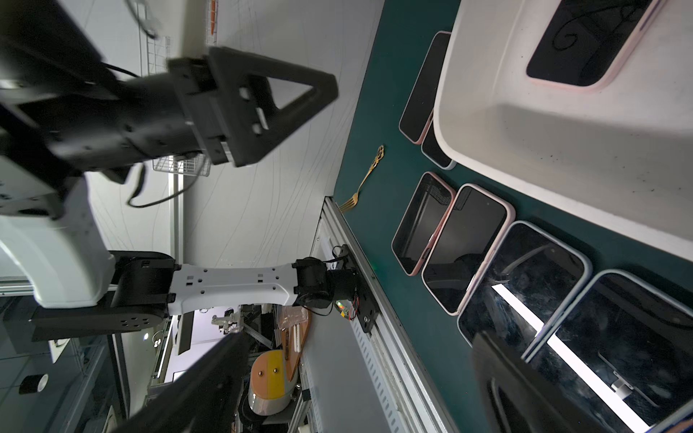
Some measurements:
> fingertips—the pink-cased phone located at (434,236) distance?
28.5 cm
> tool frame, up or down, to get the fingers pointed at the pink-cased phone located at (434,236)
down
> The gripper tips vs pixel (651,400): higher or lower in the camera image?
higher
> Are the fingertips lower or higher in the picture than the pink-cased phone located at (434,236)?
lower
